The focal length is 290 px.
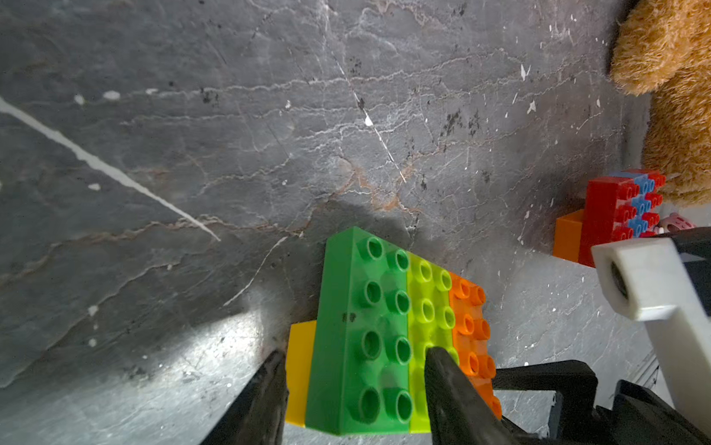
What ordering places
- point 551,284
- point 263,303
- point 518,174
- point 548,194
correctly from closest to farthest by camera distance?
point 263,303, point 518,174, point 548,194, point 551,284

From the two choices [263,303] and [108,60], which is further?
[263,303]

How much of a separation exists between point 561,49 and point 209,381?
0.930 ft

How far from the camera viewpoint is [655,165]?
0.29 metres

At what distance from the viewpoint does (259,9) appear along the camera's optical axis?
0.10m

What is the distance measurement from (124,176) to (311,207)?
0.204ft

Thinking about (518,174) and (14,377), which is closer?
(14,377)

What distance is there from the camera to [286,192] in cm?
11.5

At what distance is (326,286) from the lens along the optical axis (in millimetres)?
116

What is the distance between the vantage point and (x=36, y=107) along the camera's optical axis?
0.245 ft

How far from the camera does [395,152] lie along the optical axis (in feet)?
0.46

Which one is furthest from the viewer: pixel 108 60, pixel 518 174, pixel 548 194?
pixel 548 194

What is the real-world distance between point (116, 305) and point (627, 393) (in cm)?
22.5

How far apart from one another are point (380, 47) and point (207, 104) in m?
0.08

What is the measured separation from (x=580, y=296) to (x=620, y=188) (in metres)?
0.14

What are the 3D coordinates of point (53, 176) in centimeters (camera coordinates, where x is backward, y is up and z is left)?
(-7.9, 1.2, 8.2)

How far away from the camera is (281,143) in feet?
0.36

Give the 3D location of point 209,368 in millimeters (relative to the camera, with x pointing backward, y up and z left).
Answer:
(-112, -50, 54)

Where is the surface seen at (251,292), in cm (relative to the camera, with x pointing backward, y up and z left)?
(-11.5, -2.5, 4.0)

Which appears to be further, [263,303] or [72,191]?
[263,303]

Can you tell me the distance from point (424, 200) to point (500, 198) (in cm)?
7.2

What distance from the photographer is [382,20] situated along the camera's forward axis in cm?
12.3

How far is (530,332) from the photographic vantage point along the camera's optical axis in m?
0.25
